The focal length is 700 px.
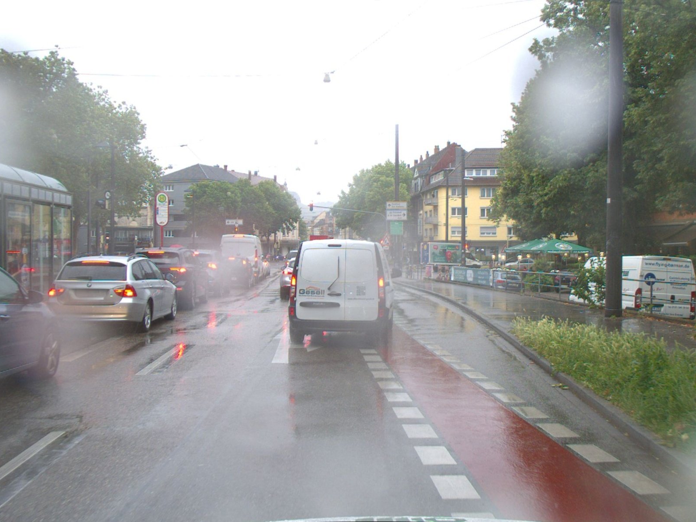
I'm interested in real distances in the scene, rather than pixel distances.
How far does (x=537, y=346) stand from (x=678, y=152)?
18.4m

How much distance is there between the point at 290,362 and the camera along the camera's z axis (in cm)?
1048

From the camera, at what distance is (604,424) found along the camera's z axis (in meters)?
6.66

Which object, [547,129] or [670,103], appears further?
[547,129]

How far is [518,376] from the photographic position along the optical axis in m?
9.13

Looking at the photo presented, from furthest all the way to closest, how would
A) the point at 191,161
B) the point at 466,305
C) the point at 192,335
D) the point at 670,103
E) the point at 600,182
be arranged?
the point at 191,161
the point at 600,182
the point at 670,103
the point at 466,305
the point at 192,335

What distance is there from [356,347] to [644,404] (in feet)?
18.6

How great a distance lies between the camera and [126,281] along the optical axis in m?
13.2

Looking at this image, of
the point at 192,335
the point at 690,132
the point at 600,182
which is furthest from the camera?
the point at 600,182

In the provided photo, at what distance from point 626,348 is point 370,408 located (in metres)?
4.38

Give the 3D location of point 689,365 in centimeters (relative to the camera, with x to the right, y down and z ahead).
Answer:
(337, 98, 681)

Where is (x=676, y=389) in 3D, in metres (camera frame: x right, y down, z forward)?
(2.98, 1.11, 6.29)

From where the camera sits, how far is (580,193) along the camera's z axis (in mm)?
35544

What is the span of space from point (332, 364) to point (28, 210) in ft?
25.9

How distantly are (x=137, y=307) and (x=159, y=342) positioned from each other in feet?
3.83

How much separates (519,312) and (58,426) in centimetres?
864

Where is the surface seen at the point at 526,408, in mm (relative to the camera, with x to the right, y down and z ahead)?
(1858, 1469, 7270)

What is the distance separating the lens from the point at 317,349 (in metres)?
11.6

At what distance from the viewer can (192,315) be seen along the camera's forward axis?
57.9 ft

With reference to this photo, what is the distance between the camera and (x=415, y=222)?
5808 centimetres

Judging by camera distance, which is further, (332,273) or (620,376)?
(332,273)

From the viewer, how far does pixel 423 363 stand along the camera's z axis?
11.4 metres

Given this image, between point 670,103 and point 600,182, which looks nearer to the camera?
point 670,103
